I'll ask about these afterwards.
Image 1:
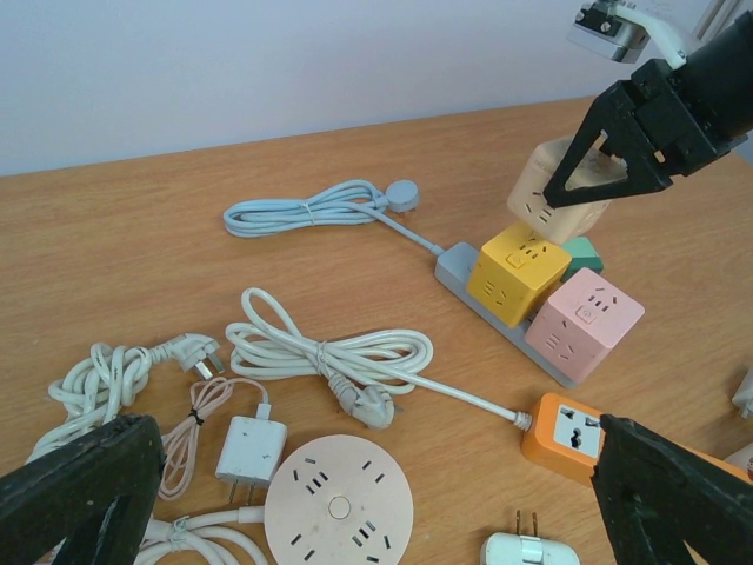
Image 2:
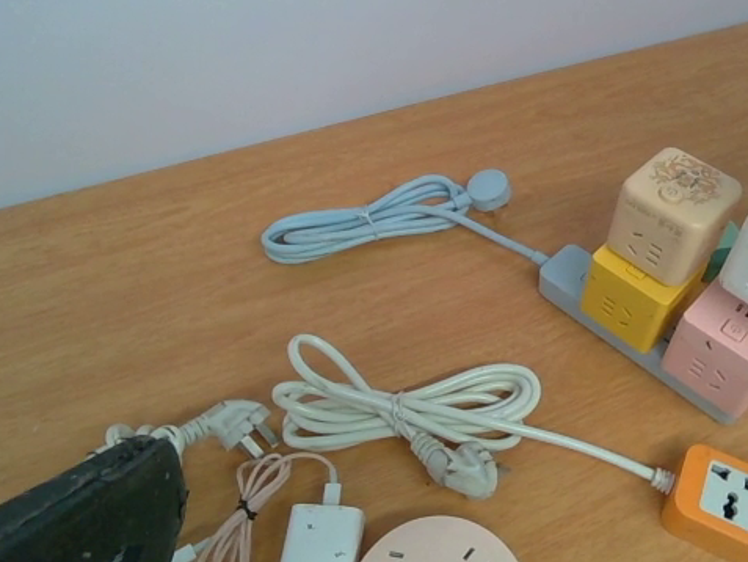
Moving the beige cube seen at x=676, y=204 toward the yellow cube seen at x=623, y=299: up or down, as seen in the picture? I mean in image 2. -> Down.
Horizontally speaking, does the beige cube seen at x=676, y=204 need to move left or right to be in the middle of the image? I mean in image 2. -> Left.
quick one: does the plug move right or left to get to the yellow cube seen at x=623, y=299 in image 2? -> Right.
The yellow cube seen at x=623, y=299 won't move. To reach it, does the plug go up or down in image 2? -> Up.
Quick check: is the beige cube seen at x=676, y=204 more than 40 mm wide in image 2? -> Yep.
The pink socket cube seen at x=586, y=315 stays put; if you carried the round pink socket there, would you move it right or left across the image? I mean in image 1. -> Right.
